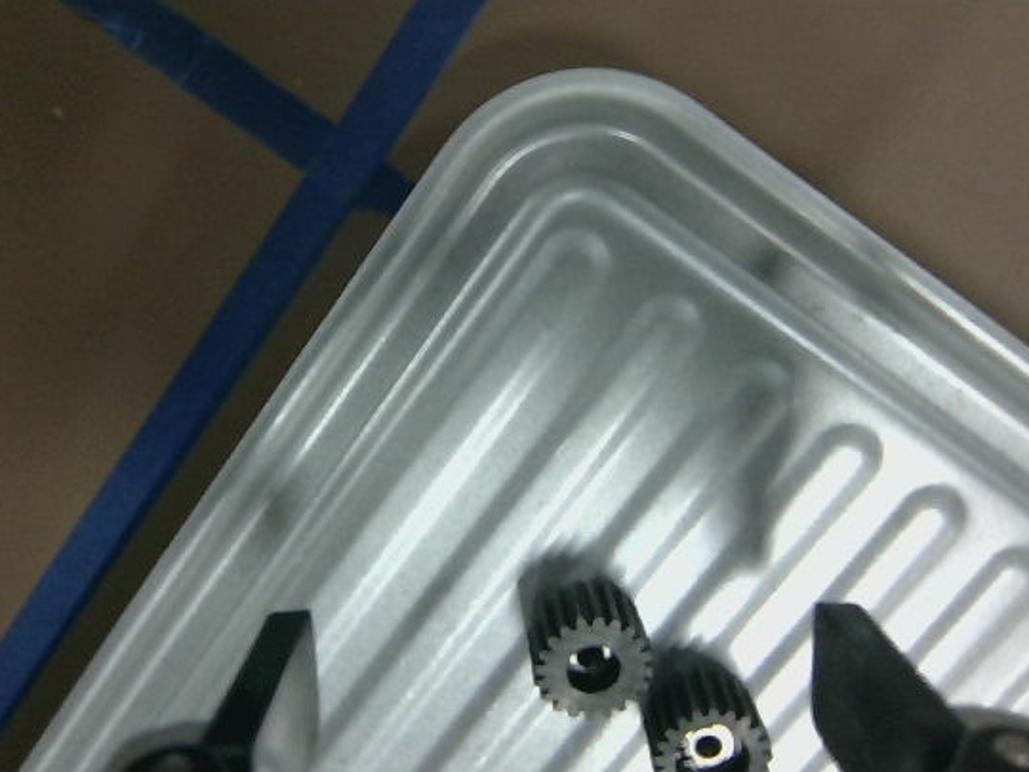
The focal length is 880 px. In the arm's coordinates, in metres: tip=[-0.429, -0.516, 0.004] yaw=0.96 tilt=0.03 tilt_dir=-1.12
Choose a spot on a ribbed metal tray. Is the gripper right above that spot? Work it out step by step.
Ribbed metal tray: pixel (509, 332)
Spot straight below the gripper: (560, 639)
Gap right in the image ≈ -0.009 m
Gap up in the image ≈ 0.056 m
Image right, in the arm's axes = (cos(yaw), sin(yaw)) = (cos(0.96), sin(0.96)) = (0.574, 0.819)
Image up, in the arm's axes = (-sin(yaw), cos(yaw)) = (-0.819, 0.574)
Move = gap right × image right + gap up × image up = -0.009 × (0.574, 0.819) + 0.056 × (-0.819, 0.574) = (-0.051, 0.025) m
New position = tip + move = (-0.429, -0.516) + (-0.051, 0.025) = (-0.480, -0.491) m
Distance to move = √((-0.051)² + 0.025²) = 0.057 m
Lined up (within 0.02 m)? 0.057 ≥ 0.02, so no
